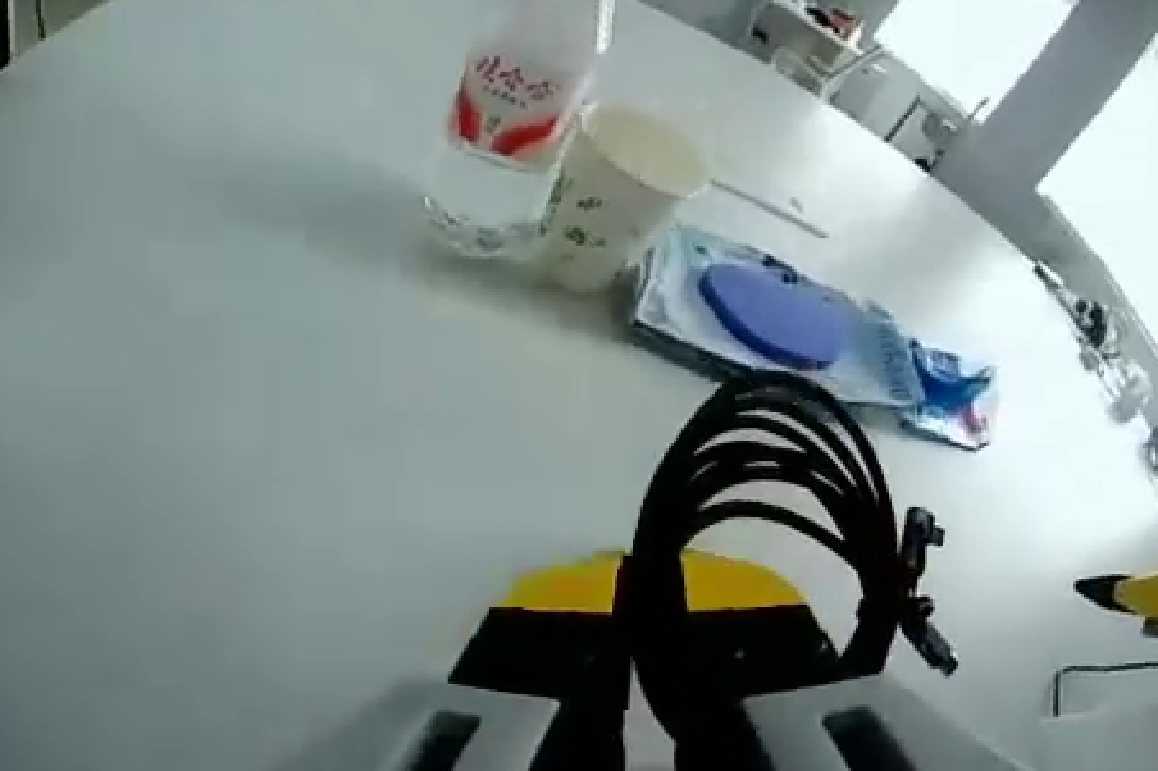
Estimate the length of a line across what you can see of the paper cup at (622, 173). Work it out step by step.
Real size: about 10.0 cm
Edges: (538, 262), (669, 125)
Size in the image = sqrt((669 - 538)^2 + (262 - 125)^2) = 190 px
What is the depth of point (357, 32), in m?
0.360
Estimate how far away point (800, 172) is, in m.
0.606
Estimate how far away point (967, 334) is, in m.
0.562
